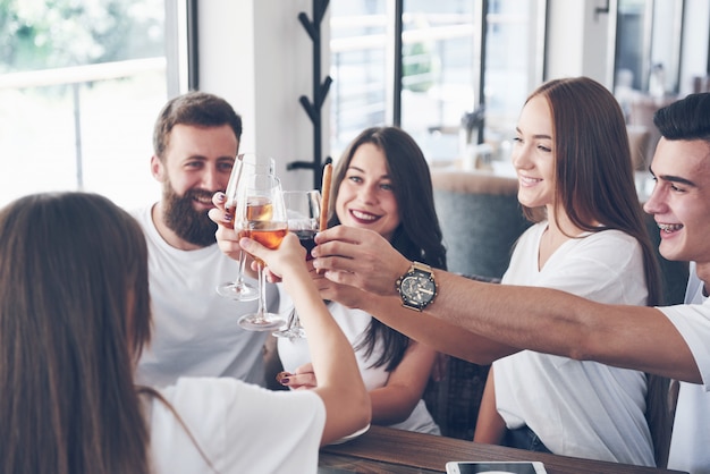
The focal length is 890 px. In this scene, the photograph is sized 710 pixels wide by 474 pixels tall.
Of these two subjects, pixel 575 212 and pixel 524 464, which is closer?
pixel 524 464

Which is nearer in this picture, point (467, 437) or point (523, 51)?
point (467, 437)

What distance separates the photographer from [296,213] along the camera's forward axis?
73.4 inches

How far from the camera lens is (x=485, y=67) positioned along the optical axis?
19.9 feet

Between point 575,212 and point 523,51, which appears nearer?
point 575,212

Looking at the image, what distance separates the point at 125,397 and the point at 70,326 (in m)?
0.12

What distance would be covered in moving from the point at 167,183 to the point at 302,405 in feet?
4.20

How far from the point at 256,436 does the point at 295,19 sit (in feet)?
8.08

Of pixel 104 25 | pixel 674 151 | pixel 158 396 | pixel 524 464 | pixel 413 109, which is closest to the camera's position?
pixel 158 396

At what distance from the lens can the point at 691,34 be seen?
32.0 ft

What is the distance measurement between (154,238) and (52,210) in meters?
1.22

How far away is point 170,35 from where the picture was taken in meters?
3.31

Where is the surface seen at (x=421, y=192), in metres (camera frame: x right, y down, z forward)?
(0.18, -0.12, 2.44)

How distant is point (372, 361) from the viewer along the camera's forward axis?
88.2 inches

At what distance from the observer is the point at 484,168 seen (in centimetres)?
481

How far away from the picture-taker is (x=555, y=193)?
208 centimetres

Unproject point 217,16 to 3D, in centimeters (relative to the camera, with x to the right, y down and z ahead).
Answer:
(-50, -81, 326)

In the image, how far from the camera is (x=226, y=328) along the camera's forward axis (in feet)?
7.57

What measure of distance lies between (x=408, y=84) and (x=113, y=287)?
4730 mm

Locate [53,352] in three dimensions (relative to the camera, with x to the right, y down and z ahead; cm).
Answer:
(-39, 15, 114)

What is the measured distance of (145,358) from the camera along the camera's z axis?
227 centimetres

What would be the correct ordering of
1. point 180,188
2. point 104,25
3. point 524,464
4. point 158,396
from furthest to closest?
point 104,25 → point 180,188 → point 524,464 → point 158,396

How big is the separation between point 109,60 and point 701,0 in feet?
26.8
